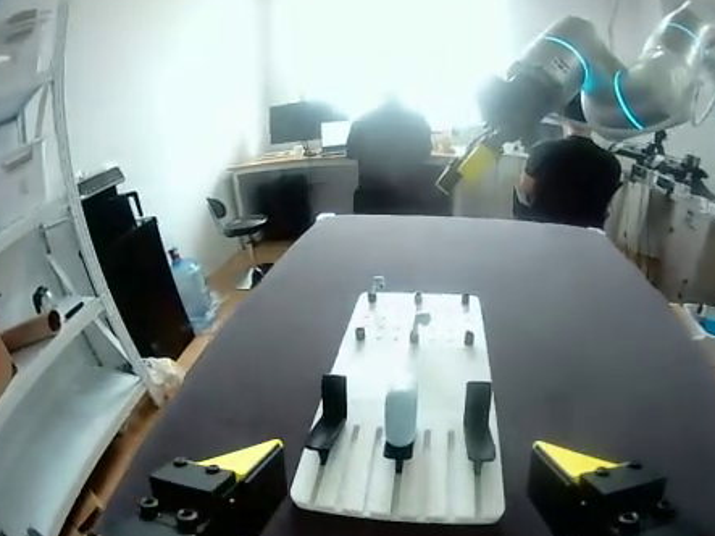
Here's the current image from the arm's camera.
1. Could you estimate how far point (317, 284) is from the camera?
About 0.512 m.
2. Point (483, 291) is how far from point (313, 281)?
About 0.252 m.
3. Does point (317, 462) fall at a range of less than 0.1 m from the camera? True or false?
False.
